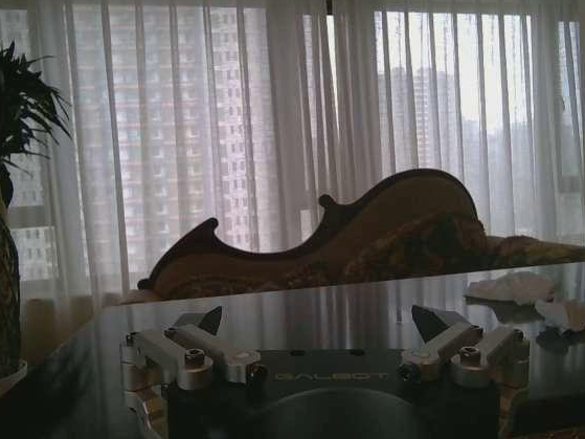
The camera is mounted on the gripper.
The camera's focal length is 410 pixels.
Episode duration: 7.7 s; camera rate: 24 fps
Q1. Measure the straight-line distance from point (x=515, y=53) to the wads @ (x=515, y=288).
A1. 2.84 m.

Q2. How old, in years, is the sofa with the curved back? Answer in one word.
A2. Unknown

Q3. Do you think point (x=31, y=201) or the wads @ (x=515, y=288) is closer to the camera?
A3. The wads @ (x=515, y=288).

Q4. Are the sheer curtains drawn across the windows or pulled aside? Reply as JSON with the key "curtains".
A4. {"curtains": "drawn across"}

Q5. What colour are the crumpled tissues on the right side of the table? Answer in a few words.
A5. White or off-white

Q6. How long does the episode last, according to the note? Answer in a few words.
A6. 7.7 s

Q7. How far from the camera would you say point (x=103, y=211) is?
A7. 2.37 m.

